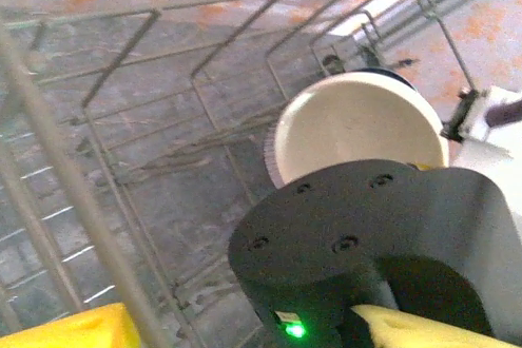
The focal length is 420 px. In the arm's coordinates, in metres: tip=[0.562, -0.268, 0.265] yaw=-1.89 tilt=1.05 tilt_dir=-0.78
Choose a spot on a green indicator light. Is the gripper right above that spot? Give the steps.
Green indicator light: pixel (295, 329)
Spot straight below the gripper: (19, 345)
Gap right in the picture ≈ 0.014 m
Gap up in the picture ≈ -0.002 m
Picture right, in the arm's axes = (cos(yaw), sin(yaw)) = (cos(-1.89), sin(-1.89)) = (-0.314, -0.949)
Picture up, in the arm's axes = (-sin(yaw), cos(yaw)) = (0.949, -0.314)
Move = gap right * picture right + gap up * picture up = 0.014 * (-0.314, -0.949) + (-0.002) * (0.949, -0.314) = (-0.006, -0.013) m
Target = tip + move = (0.562, -0.268) + (-0.006, -0.013) = (0.556, -0.281) m
Length of the move = sqrt((-0.006)^2 + (-0.013)^2) = 0.014 m
Lined up (within 0.02 m)? 0.014 < 0.02, so yes
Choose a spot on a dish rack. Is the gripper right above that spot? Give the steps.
Dish rack: pixel (163, 123)
Spot straight below the gripper: (19, 345)
Gap right in the picture ≈ 0.086 m
Gap up in the picture ≈ 0.195 m
Picture right, in the arm's axes = (cos(yaw), sin(yaw)) = (cos(-1.89), sin(-1.89)) = (-0.314, -0.949)
Picture up, in the arm's axes = (-sin(yaw), cos(yaw)) = (0.949, -0.314)
Move = gap right * picture right + gap up * picture up = 0.086 * (-0.314, -0.949) + 0.195 * (0.949, -0.314) = (0.158, -0.143) m
Target = tip + move = (0.562, -0.268) + (0.158, -0.143) = (0.720, -0.411) m
Length of the move = sqrt(0.158^2 + (-0.143)^2) = 0.213 m
Lined up (within 0.02 m)? 0.213 >= 0.02, so no
